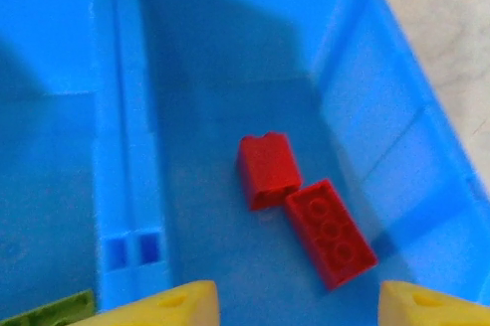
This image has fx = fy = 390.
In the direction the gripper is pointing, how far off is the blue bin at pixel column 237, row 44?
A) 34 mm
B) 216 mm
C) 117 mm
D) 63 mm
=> B)
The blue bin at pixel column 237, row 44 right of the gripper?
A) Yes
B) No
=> B)
